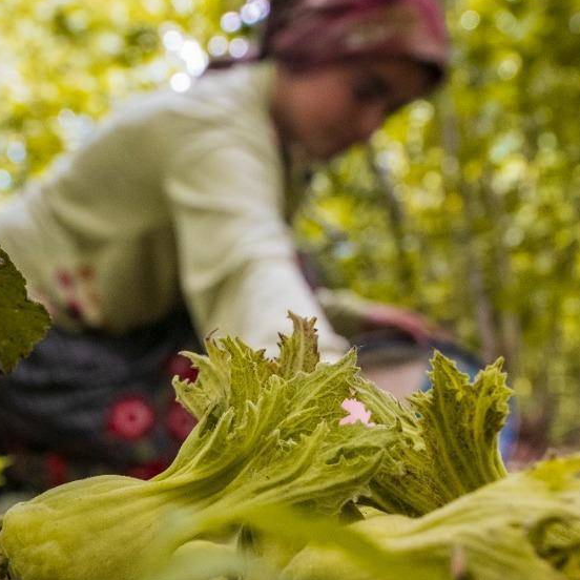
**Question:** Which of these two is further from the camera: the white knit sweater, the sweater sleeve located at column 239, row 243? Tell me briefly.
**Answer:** The white knit sweater is more distant.

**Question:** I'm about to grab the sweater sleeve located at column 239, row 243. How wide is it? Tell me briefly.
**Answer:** That'd be about 0.5 feet.

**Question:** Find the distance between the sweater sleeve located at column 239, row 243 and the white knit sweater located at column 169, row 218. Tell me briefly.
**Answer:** roughly 1.0 feet

